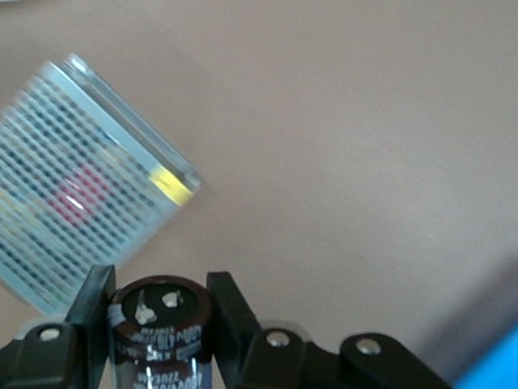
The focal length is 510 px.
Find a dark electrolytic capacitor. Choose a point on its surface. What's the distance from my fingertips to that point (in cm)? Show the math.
Where the fingertips would meet: pixel (163, 314), depth ≈ 16.4 cm
Dark electrolytic capacitor: pixel (160, 313), depth ≈ 13.7 cm
Ahead = object depth − fingertip depth = 13.7 − 16.4 = -2.7 cm
Right of the fingertips ≈ 0.1 cm
Down from the fingertips ≈ -1.0 cm
Distance = √(ahead² + right² + down²) = √((-2.7)² + 0.1² + (-1.0)²) = 2.9 cm
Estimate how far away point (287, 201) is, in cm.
31.5
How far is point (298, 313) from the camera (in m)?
0.325
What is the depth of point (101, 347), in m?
0.140
